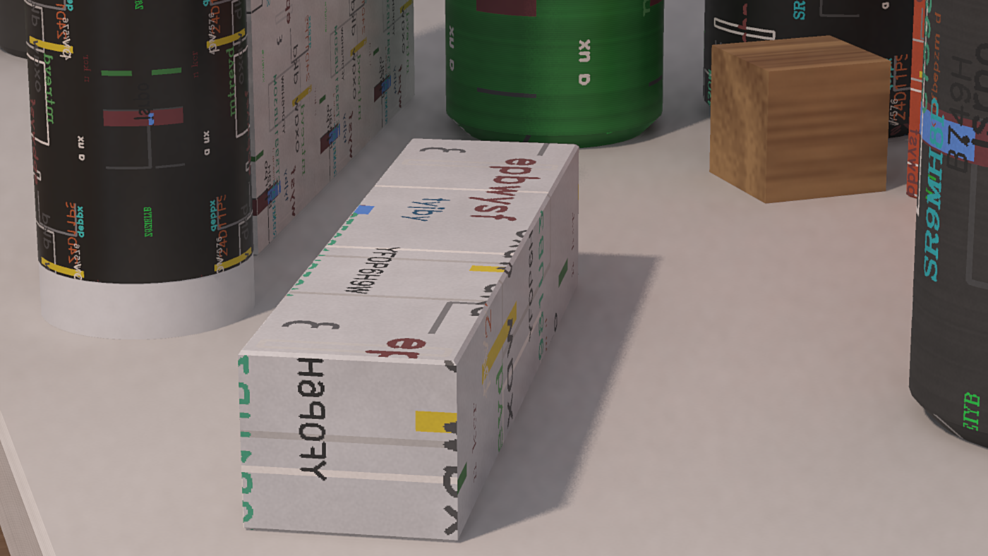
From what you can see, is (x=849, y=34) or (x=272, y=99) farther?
(x=849, y=34)

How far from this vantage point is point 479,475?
1.943 feet

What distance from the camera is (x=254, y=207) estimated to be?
0.769 m

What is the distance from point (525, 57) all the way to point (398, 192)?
20.4cm

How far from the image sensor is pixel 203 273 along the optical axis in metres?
0.702

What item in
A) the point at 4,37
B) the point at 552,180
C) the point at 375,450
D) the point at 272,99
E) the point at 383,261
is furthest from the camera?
the point at 4,37

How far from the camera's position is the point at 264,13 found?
0.767m

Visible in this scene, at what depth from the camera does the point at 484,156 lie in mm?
721

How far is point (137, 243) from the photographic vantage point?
0.694 metres

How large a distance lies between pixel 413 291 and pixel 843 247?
21.3cm

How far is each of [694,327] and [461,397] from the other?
15.7 cm

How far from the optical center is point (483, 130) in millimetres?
895

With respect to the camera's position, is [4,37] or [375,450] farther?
[4,37]

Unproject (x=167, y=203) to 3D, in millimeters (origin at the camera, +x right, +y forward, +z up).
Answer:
(-83, 692, 19)

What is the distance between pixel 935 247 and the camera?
2.026 ft

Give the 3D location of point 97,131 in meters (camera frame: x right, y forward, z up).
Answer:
(-0.100, 0.686, 0.037)

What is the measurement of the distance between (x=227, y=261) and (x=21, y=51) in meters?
0.346
